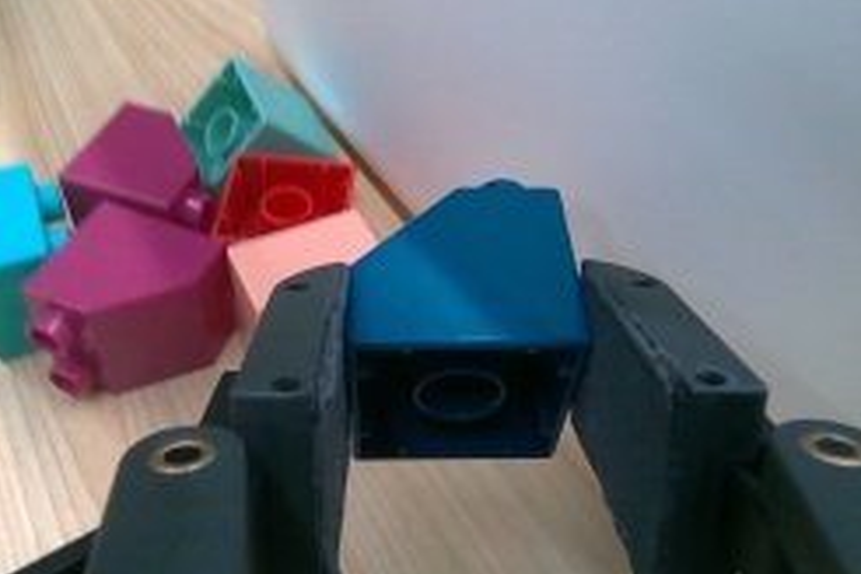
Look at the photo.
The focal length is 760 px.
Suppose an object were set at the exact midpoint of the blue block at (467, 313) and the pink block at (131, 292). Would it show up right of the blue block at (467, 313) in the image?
No
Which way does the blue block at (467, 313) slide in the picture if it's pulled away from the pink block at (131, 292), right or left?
Right
